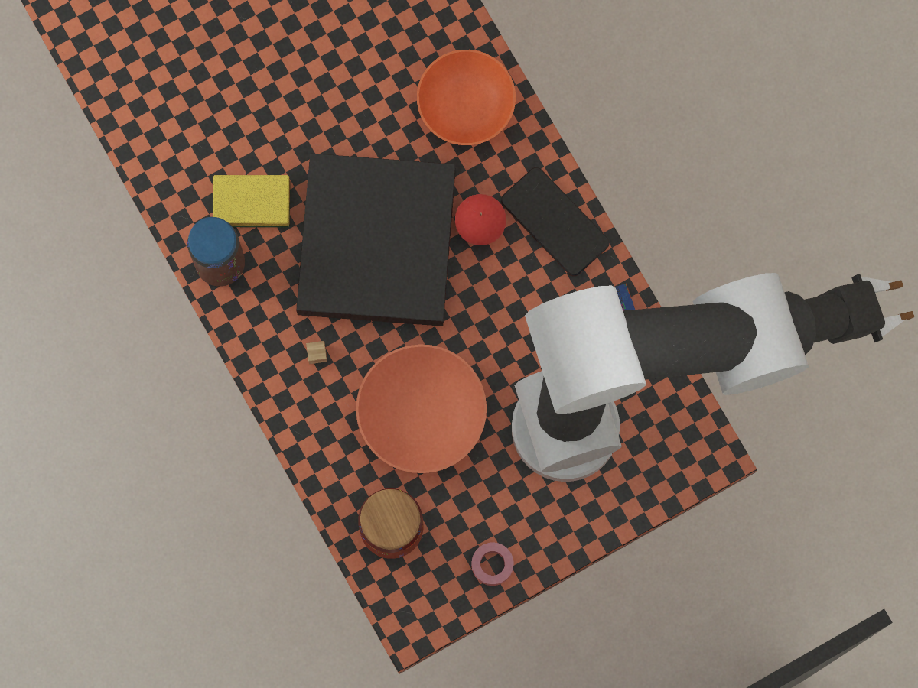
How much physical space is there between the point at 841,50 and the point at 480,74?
97.5 cm

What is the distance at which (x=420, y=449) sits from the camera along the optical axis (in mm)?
4085

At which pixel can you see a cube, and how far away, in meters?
(316, 352), 4.090 meters

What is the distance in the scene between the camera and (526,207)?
163.06 inches

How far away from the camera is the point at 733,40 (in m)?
4.950

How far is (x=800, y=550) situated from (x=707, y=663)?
0.227 metres

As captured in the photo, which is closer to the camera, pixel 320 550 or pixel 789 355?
pixel 789 355

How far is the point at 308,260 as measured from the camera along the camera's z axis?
4.099 metres

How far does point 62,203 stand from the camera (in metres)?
4.901

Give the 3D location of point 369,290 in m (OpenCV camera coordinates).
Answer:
(-0.118, -0.071, 4.092)

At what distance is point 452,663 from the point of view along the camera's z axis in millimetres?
4773

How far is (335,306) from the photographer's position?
13.413ft

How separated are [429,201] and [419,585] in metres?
0.507

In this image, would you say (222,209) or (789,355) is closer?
(789,355)

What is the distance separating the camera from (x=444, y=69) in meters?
4.163

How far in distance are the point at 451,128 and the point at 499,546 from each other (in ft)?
1.859

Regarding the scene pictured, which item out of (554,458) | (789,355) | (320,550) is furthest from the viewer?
(320,550)

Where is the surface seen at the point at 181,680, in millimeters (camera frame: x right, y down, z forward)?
(-424, 516, 4767)
